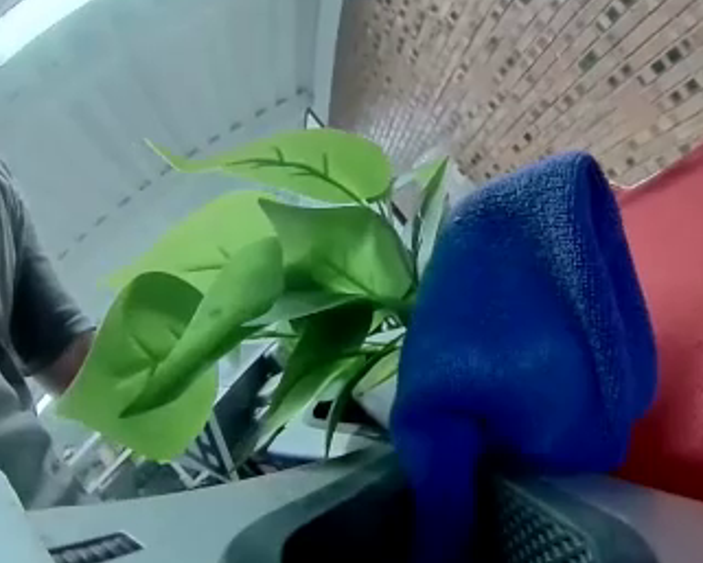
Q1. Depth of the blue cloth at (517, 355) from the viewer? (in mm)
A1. 85

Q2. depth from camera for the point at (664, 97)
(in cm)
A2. 78.0

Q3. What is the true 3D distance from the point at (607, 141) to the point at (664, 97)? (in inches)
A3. 13.6

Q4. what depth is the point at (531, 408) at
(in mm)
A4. 84

